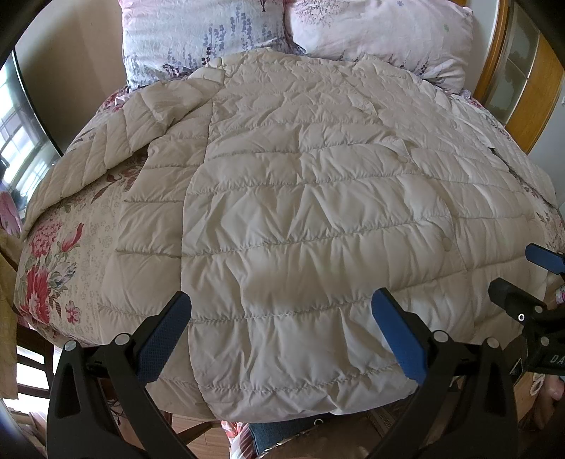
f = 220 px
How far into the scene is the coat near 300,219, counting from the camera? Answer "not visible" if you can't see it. 14 cm
